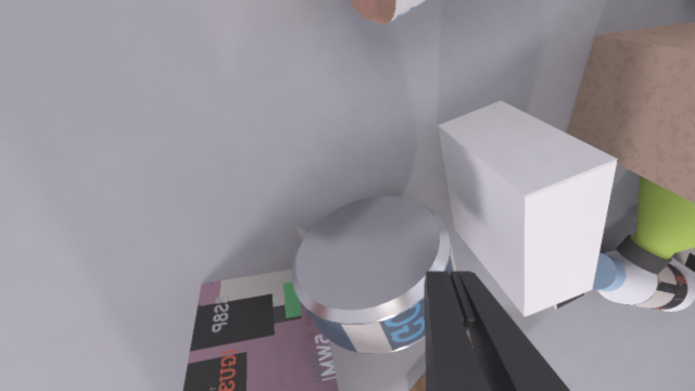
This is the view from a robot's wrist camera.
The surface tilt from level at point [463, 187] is 90°.
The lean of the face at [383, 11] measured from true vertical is 21°.
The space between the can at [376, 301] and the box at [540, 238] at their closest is 0.022 m.
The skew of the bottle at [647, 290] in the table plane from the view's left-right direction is 24°.
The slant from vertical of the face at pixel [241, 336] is 0°.
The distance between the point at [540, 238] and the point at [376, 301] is 0.077 m.
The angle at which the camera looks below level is 55°.
